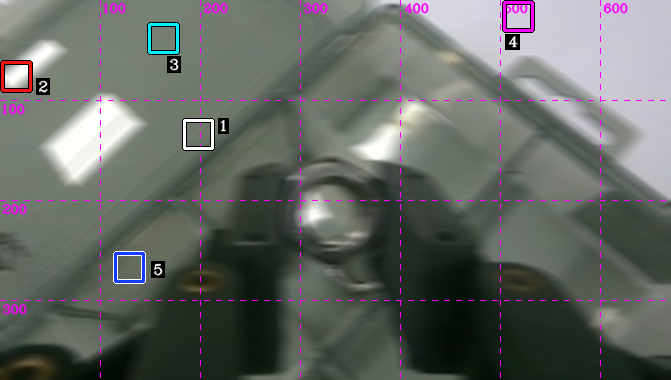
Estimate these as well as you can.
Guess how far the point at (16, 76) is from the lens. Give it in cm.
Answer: About 19.7 cm
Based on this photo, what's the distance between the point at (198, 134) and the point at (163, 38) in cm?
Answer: About 5.1 cm
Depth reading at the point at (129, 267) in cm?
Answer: About 17.4 cm
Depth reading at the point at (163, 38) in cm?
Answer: About 20.2 cm
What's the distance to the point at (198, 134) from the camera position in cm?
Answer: About 18.6 cm
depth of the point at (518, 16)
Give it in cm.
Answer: About 20.5 cm
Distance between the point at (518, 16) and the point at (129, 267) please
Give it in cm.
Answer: About 18.6 cm
